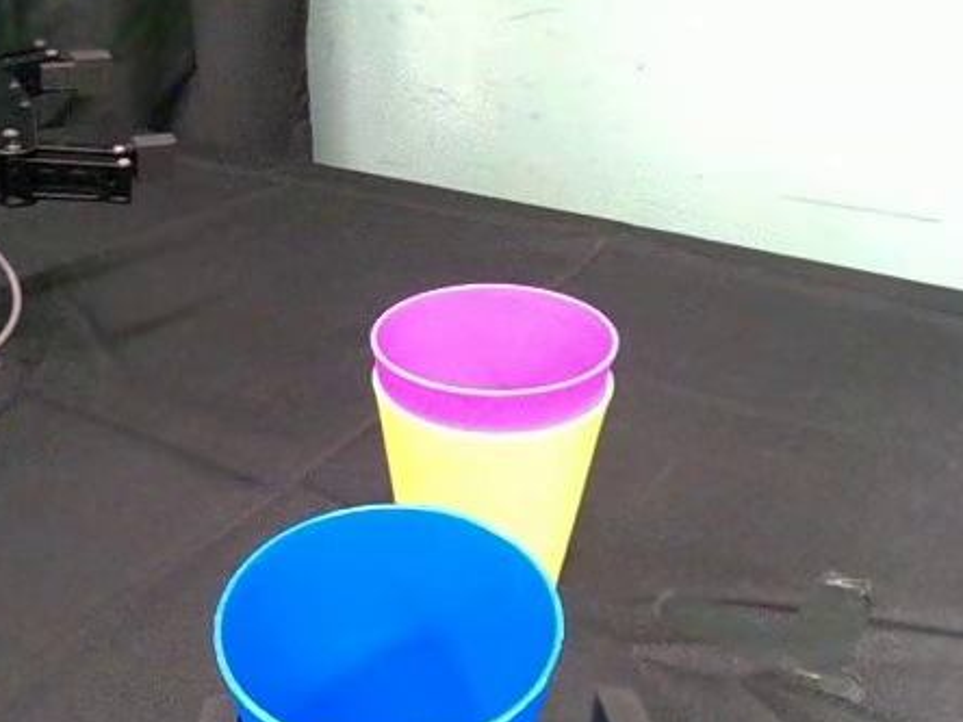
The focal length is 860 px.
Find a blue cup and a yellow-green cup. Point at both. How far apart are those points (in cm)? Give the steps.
Blue cup: pixel (389, 705), depth ≈ 21.2 cm
Yellow-green cup: pixel (486, 486), depth ≈ 21.5 cm
Gap in the image plane ≈ 6.0 cm
Depth gap = 21.5 − 21.2 = 0.3 cm
Straight-line distance = √(gap in the image plane² + depth gap²) = √(6.0² + 0.3²) = 6.0 cm
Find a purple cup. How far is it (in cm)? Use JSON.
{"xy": [491, 354], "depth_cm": 25.7}
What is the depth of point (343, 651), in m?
0.201
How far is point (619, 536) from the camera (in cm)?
29.7
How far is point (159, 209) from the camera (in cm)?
61.2
